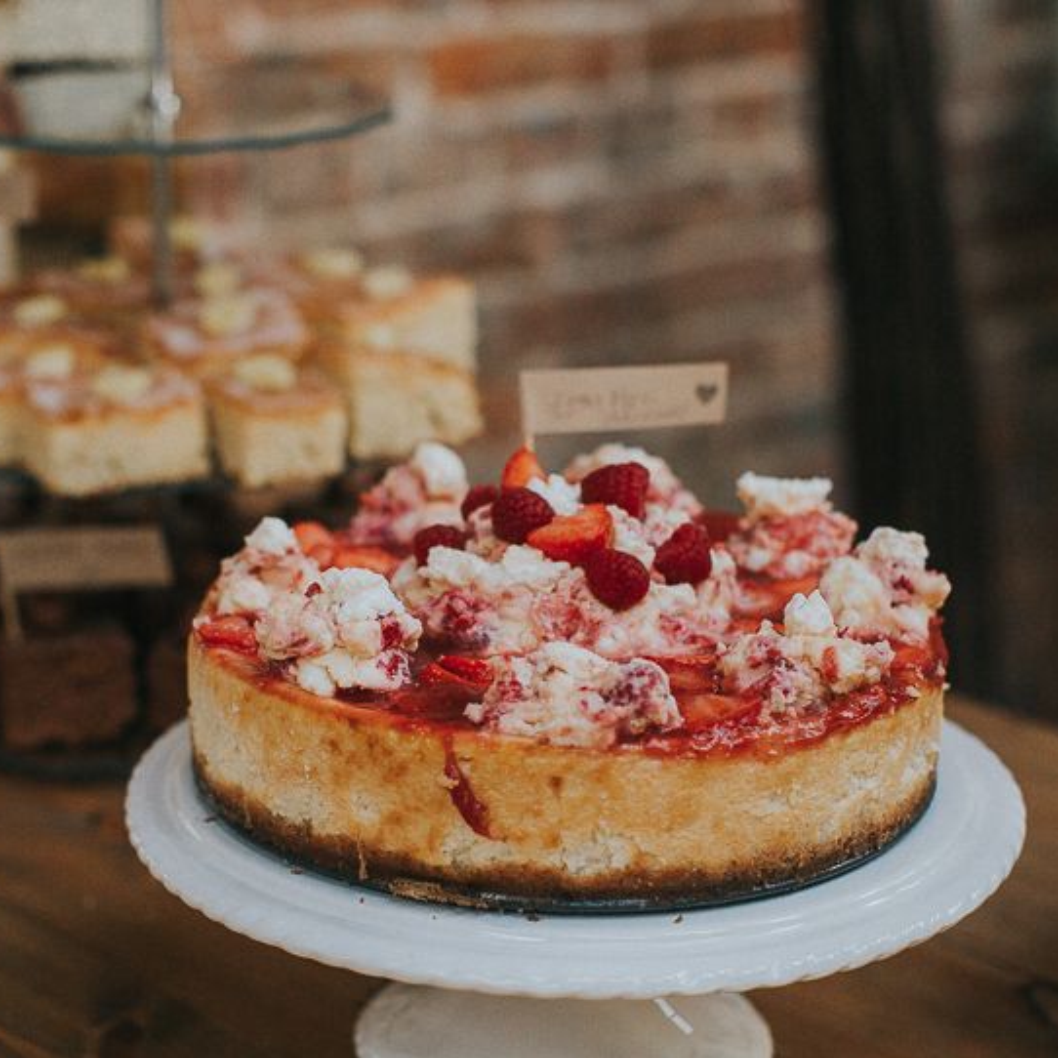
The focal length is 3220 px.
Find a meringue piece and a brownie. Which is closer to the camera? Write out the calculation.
Meringue piece: at (576, 697), depth ≈ 101.1 cm
Brownie: at (65, 688), depth ≈ 134.4 cm
Comparison: 101.1 < 134.4
Closer to the camera: meringue piece
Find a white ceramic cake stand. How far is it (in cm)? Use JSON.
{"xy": [580, 975], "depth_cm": 98.4}
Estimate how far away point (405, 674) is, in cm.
104.4
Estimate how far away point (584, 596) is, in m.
1.070
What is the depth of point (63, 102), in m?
1.376
